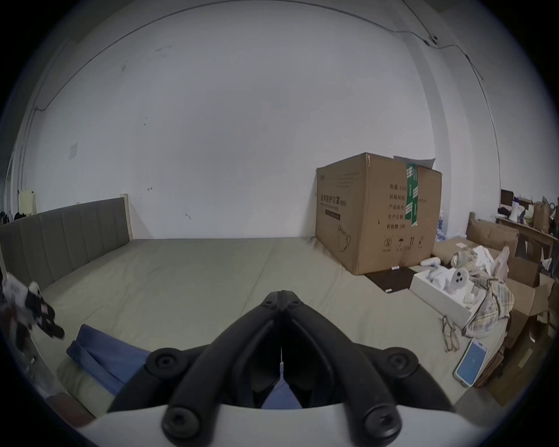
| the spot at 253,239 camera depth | 112.2 cm |
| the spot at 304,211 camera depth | 118.8 cm |
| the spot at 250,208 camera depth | 113.9 cm |
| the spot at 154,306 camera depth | 38.5 cm |
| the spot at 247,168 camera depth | 108.3 cm |
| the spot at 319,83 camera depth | 99.1 cm |
